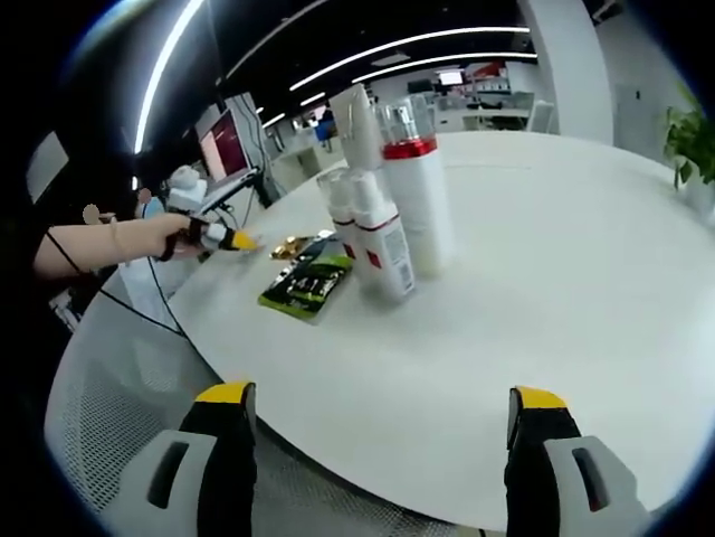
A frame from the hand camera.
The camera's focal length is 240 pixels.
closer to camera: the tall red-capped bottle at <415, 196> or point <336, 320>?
the tall red-capped bottle at <415, 196>
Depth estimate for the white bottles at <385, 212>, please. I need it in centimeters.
16.3 cm
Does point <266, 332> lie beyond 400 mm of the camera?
no
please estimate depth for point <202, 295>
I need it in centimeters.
37.7 cm
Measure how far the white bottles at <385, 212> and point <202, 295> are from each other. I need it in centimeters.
41.0 cm
